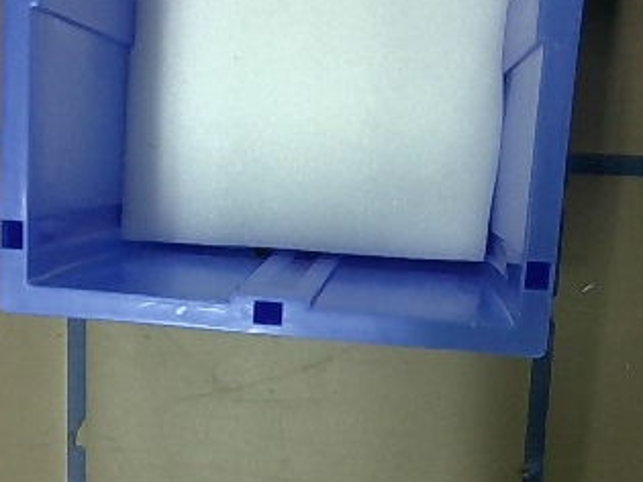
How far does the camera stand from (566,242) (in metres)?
0.46

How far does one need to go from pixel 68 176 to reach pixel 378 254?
0.471 ft

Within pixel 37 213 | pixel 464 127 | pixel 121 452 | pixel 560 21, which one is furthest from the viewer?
pixel 121 452

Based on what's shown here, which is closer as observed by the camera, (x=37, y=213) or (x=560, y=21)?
(x=560, y=21)

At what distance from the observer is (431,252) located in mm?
439

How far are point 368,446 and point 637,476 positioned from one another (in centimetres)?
13.9

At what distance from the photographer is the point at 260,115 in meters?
0.44

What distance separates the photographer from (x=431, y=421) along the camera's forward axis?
1.571ft

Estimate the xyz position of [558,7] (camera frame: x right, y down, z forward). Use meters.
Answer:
(0.081, -0.080, 0.327)

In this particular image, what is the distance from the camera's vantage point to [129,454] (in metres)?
0.50

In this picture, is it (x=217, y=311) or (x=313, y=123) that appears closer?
(x=217, y=311)

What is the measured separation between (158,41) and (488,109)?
15.4cm

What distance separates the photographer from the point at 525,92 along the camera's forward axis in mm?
367

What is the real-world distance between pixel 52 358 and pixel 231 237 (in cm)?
12.7

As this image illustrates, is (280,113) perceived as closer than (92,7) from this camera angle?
No

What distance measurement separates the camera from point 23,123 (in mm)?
350

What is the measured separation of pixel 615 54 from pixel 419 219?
0.404 ft

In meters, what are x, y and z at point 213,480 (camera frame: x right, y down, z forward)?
(-0.057, 0.127, 0.494)

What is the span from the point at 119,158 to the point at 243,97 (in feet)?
0.21

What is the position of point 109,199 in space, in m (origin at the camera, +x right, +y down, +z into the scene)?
(-0.096, -0.019, 0.433)

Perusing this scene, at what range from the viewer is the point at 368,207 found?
44.1 centimetres

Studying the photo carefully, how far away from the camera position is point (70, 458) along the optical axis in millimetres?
501

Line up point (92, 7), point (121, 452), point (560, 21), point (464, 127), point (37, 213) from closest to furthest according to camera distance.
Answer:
point (560, 21) → point (37, 213) → point (92, 7) → point (464, 127) → point (121, 452)
